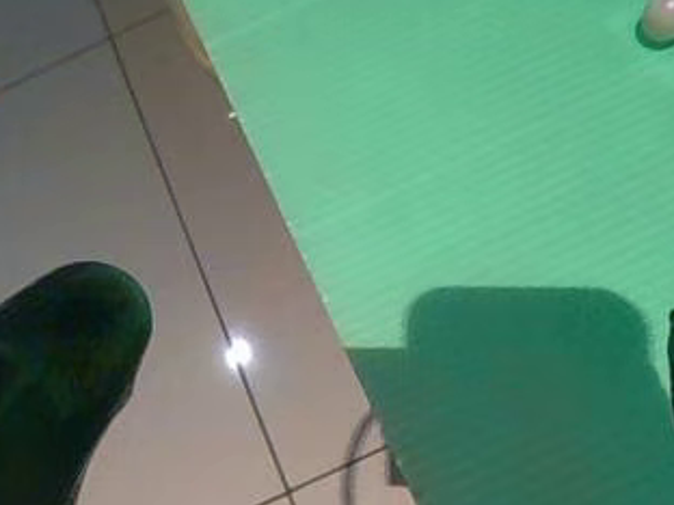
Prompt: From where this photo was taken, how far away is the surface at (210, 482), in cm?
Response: 73.5 cm or so.

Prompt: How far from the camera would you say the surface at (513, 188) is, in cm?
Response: 18.0 cm from the camera.

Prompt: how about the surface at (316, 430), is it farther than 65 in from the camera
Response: No.

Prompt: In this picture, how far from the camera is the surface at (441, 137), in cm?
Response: That's 18.8 cm.

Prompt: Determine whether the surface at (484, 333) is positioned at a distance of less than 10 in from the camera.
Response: Yes.

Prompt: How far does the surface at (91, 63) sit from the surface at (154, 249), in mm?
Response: Close to 220 mm.

